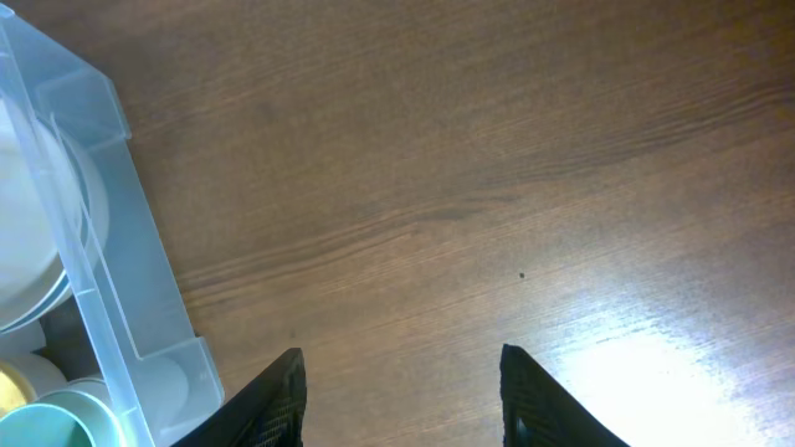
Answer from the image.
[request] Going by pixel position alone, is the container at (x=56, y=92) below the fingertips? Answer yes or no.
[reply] No.
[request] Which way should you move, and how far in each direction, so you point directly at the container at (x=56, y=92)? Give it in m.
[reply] Slide 0.285 meters to the left and 0.031 meters up.
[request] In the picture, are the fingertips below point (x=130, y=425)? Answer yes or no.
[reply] No.
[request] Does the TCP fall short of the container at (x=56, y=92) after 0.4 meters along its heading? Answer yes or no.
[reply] no
